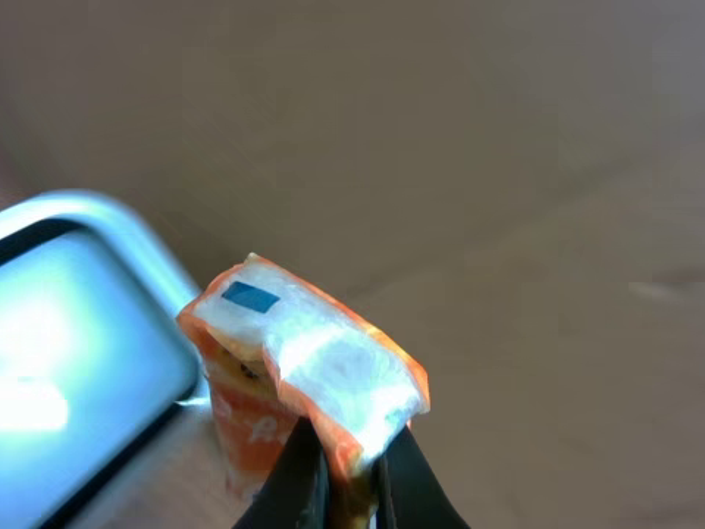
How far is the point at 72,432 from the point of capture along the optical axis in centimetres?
13.6

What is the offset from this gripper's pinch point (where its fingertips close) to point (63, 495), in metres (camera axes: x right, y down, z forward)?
(-0.081, 0.028, 0.036)

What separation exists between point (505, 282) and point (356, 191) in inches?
2.66

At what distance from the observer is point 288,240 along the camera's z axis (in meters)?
0.208

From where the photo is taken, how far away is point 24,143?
0.783 ft

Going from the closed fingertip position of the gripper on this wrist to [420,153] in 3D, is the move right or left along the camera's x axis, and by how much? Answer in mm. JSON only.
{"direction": "right", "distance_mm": 22}

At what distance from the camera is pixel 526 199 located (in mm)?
165

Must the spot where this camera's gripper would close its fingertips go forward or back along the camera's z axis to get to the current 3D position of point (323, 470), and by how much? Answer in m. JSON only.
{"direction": "back", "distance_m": 0.017}

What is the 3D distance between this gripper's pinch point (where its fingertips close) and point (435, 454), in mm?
146

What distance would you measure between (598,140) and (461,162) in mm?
44

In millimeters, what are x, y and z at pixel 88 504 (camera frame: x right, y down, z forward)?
(-73, 66, 133)

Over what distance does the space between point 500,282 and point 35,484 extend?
159mm

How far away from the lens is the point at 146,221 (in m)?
0.231

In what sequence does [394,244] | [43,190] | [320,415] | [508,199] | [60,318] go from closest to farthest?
[320,415] → [60,318] → [508,199] → [394,244] → [43,190]

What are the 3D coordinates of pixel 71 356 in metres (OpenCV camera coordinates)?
(-0.082, 0.027, 0.141)

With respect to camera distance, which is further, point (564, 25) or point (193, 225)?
point (193, 225)

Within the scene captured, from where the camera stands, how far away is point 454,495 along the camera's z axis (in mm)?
230

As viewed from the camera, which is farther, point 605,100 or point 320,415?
point 605,100

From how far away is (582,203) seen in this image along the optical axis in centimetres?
15.9

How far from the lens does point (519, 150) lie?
0.160 m

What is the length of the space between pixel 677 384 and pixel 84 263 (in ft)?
0.684

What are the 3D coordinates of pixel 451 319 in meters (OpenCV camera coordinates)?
(0.041, 0.022, 0.194)

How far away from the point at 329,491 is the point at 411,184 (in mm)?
122

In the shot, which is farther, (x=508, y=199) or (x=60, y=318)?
(x=508, y=199)

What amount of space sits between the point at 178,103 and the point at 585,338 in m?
0.189

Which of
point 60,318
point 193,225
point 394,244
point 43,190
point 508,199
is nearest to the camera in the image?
point 60,318

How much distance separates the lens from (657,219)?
15.2cm
